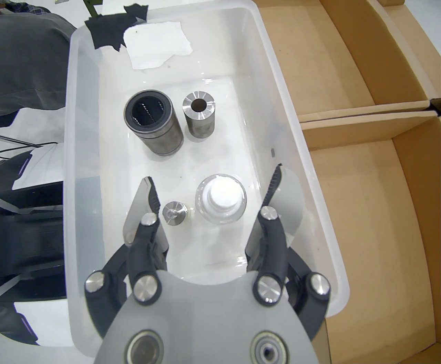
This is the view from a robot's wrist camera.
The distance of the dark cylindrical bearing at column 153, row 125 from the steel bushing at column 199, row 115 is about 5.3 cm.
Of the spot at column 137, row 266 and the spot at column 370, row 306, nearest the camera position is the spot at column 137, row 266.
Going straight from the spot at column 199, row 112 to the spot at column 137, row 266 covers 17.7 cm.
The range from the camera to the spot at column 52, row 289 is 40.0 cm.
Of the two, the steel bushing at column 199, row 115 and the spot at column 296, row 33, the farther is the spot at column 296, row 33.
